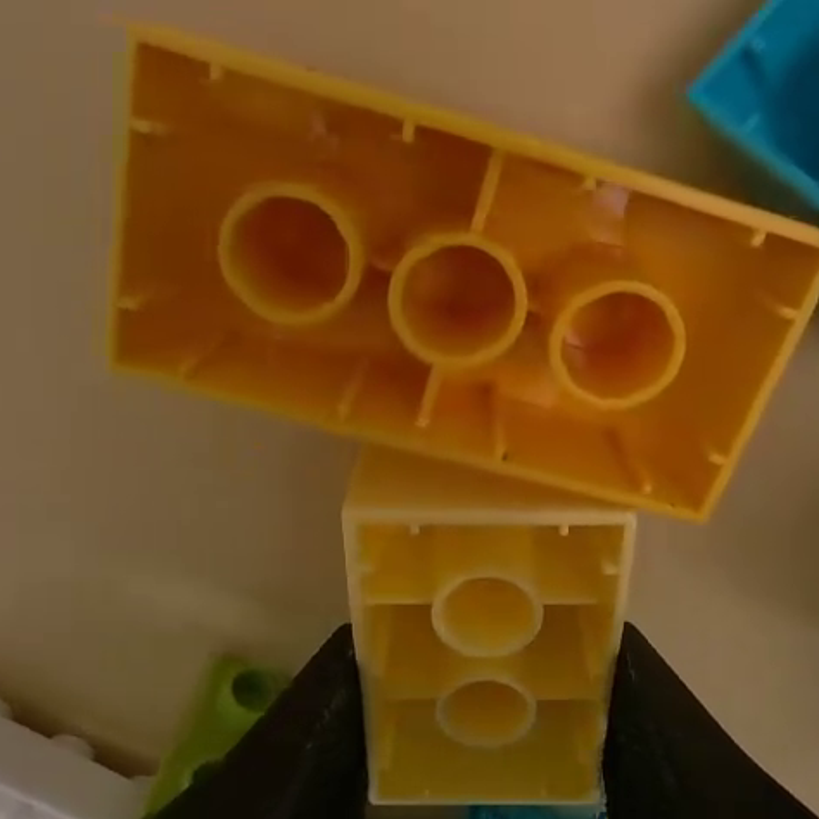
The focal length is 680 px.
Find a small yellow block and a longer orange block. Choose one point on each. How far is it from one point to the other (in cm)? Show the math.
Small yellow block: at (488, 660), depth ≈ 8.4 cm
Longer orange block: at (363, 178), depth ≈ 6.7 cm
Offset across the image ≈ 5.5 cm
Depth offset = 8.4 − 6.7 = 1.7 cm
Distance = √(offset across the image² + depth offset²) = √(5.5² + 1.7²) = 5.8 cm
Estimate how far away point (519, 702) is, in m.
0.086
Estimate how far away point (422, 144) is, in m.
0.065
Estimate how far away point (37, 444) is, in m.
0.097
